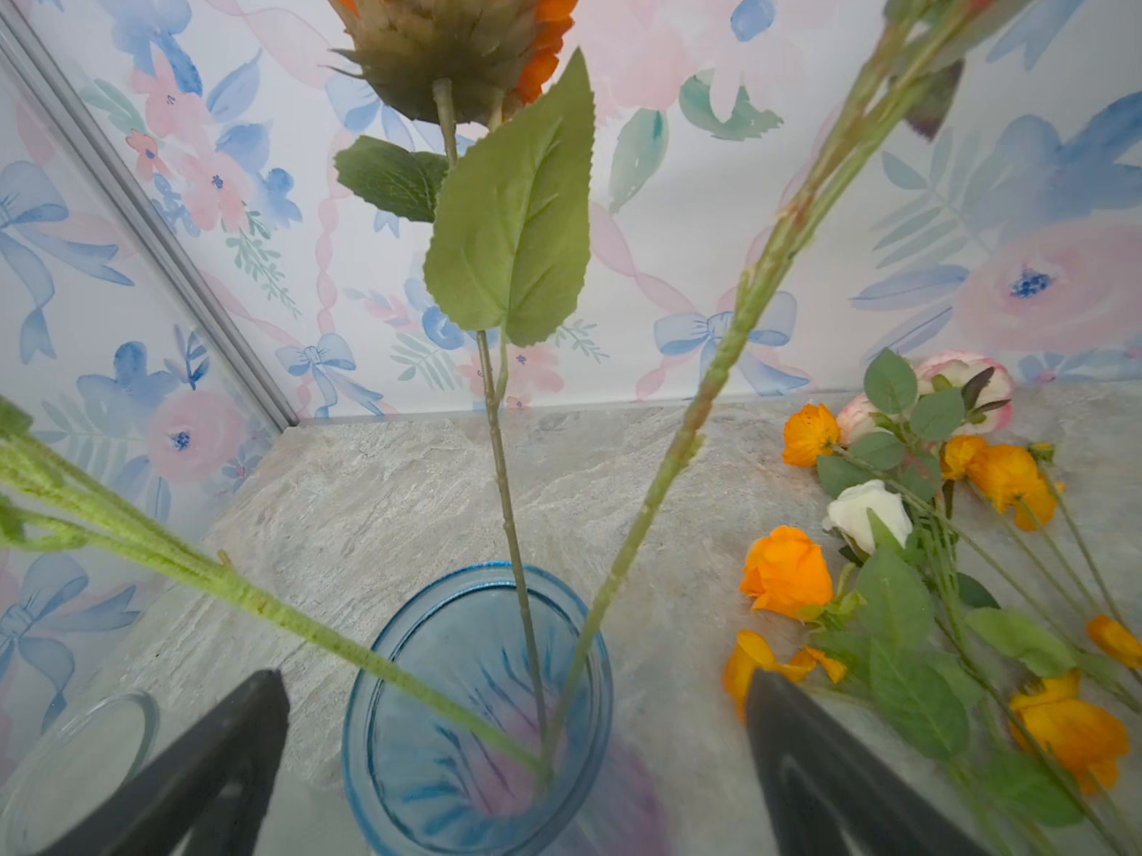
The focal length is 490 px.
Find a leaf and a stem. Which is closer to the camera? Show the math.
Leaf: pixel (511, 238), depth ≈ 17.9 cm
Stem: pixel (521, 593), depth ≈ 20.2 cm
Comparison: 17.9 < 20.2
Answer: leaf
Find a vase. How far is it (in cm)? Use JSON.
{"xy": [439, 793], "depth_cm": 18.3}
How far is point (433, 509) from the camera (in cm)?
56.7
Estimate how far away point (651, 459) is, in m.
0.526
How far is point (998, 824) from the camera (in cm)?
26.5
